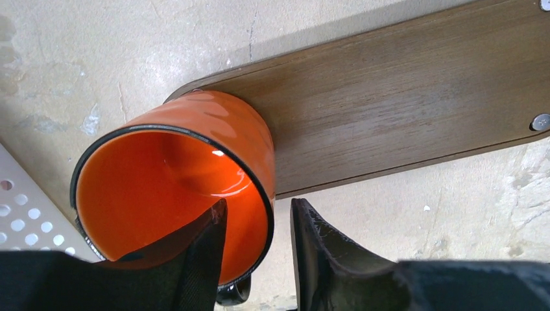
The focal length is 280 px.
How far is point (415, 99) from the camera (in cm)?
18.4
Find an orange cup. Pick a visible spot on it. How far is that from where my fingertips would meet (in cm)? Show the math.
Where the fingertips would meet: pixel (264, 205), depth ≈ 14.8 cm
Orange cup: pixel (188, 155), depth ≈ 19.7 cm
Ahead = object depth - fingertip depth = 19.7 - 14.8 = 4.9 cm
Right of the fingertips ≈ -5.7 cm
Down from the fingertips ≈ -2.7 cm
Total distance = √(ahead² + right² + down²) = √(4.9² + (-5.7)² + (-2.7)²) = 8.0 cm
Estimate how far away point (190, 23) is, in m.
0.191
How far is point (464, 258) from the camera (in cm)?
27.2
